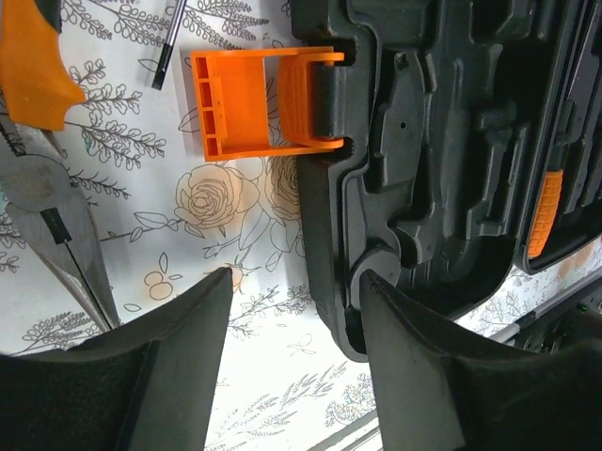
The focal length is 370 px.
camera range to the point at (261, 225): 16 centimeters
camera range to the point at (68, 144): 11 centimeters
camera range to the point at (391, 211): 19 centimeters
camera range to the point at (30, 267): 12 centimeters
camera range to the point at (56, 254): 11 centimeters
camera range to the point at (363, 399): 25 centimeters
